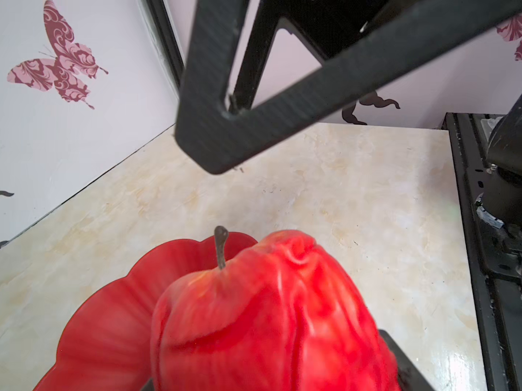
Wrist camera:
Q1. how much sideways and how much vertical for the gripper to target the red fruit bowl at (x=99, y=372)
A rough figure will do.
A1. 0.18 meters left; 0.15 meters down

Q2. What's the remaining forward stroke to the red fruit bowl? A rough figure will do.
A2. roughly 0.08 meters

